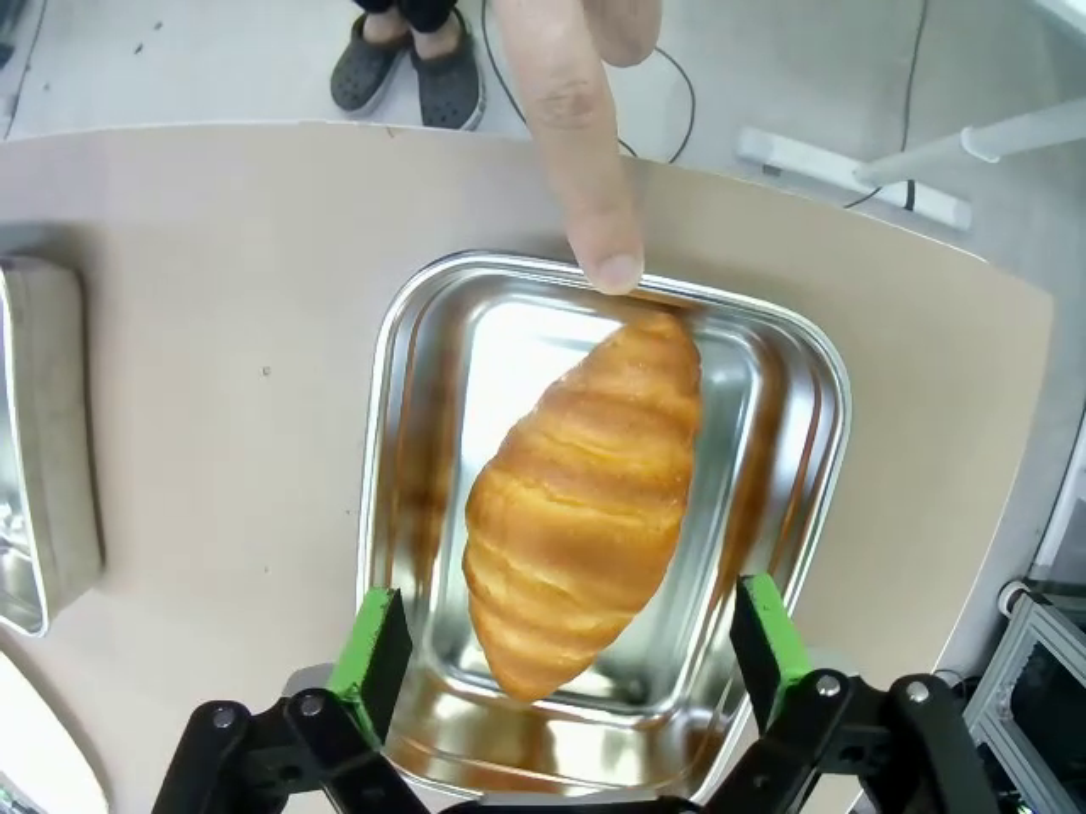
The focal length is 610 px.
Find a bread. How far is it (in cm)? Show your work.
Location: (579, 501)
Edges: (509, 435), (664, 569)
Span in the image = √((664 − 509)² + (569 − 435)²) = 205 px
True span ≈ 5.9 cm
Depth = focal length × true span / span in the image = 610 × 5.9 / 205 = 17.6 cm
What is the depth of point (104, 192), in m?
0.210
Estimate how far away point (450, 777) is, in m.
0.198
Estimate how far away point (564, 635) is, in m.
0.172
